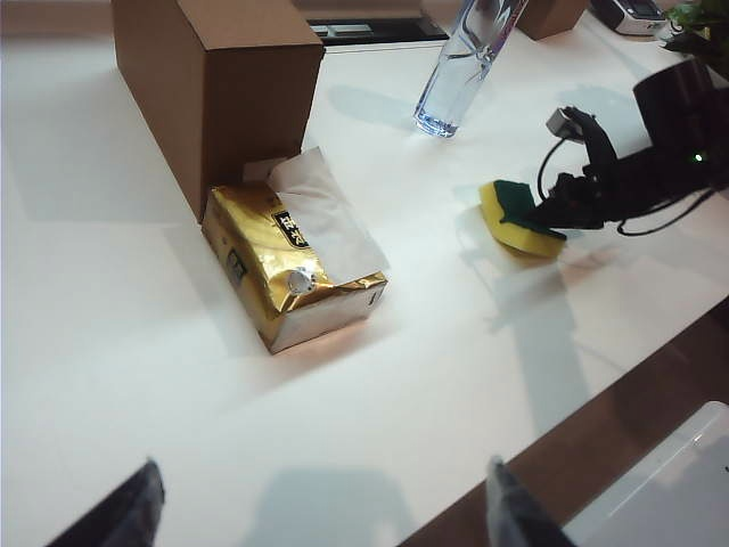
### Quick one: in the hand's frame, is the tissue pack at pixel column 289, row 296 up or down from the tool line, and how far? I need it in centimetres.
Move 12.0 centimetres down.

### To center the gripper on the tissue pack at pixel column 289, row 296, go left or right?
Left, judging by the image.

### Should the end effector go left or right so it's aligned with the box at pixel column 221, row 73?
My answer: left.

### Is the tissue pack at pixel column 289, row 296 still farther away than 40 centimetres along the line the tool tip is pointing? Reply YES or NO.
NO.

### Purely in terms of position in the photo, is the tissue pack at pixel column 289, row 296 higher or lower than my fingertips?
The tissue pack at pixel column 289, row 296 is higher in the photo.

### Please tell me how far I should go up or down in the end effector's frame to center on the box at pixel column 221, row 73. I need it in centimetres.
It's 2.8 centimetres up.

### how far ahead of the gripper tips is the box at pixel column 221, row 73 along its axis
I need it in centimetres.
31.1 centimetres in the pointing direction.

